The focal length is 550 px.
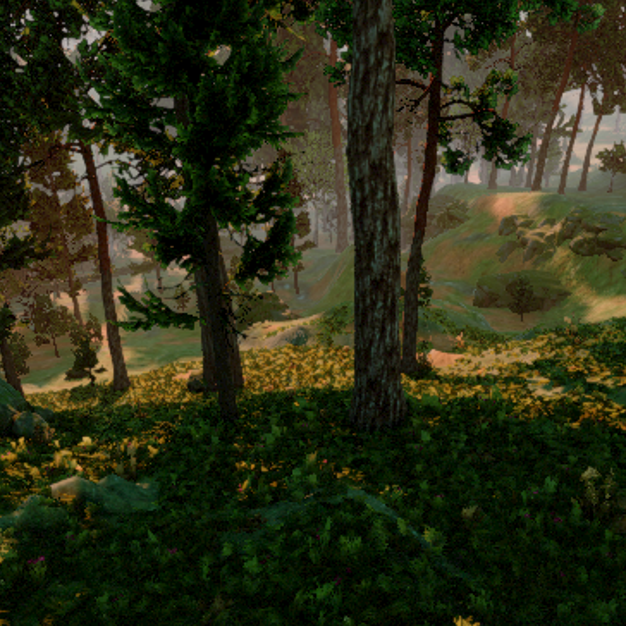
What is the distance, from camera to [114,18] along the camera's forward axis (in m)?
10.9

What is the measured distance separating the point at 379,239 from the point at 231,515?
606 cm

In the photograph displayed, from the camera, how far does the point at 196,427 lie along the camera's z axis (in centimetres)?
1403

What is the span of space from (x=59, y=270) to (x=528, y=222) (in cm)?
5007

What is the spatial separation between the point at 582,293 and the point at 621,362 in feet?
109

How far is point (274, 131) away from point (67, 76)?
16023 millimetres

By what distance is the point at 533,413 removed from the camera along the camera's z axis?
12081mm

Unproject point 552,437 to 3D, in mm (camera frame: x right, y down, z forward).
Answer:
(4557, 2435, 10485)

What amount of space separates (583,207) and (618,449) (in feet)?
152

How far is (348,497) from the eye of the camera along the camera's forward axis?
22.1ft

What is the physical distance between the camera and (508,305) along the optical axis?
4517 centimetres

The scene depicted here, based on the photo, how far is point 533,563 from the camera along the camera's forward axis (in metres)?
6.29

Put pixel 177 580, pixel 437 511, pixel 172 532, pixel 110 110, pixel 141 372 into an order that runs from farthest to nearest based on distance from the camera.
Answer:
1. pixel 141 372
2. pixel 110 110
3. pixel 437 511
4. pixel 172 532
5. pixel 177 580

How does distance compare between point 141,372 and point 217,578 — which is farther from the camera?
point 141,372

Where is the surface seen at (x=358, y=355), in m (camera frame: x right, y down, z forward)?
(0.97, 0.98, 11.90)

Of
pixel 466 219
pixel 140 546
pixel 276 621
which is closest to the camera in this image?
pixel 276 621

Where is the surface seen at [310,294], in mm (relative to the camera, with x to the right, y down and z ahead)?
(-428, -1743, 68398)

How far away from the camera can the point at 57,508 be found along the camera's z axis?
7.00 m

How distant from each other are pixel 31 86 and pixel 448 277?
134ft

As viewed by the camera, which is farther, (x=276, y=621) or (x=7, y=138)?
(x=7, y=138)

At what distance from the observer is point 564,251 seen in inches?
1930

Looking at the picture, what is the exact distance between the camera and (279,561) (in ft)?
17.8
